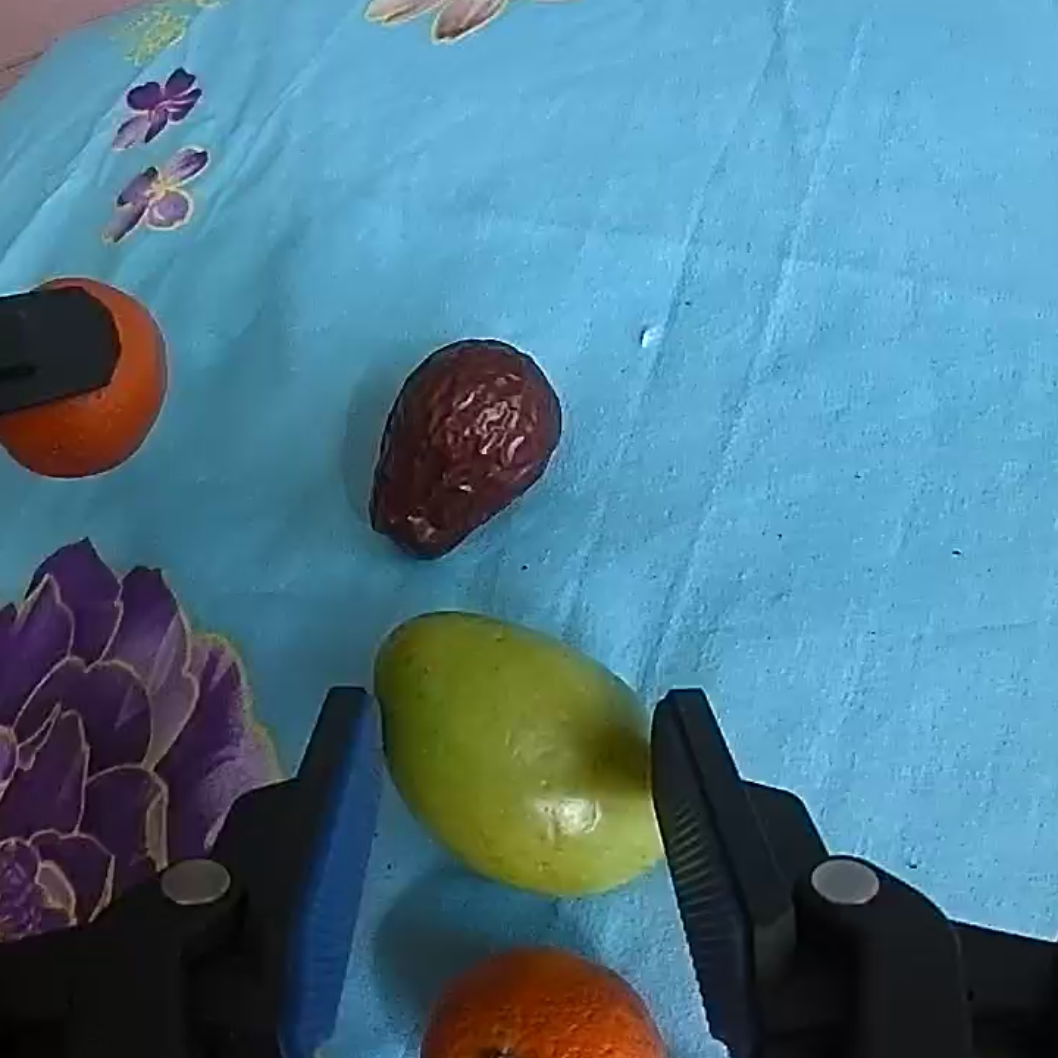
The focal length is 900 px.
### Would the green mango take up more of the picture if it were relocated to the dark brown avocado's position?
no

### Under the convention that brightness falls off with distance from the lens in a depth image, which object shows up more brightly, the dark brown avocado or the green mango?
the green mango

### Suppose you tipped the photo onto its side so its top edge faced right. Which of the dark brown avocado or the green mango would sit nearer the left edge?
the green mango

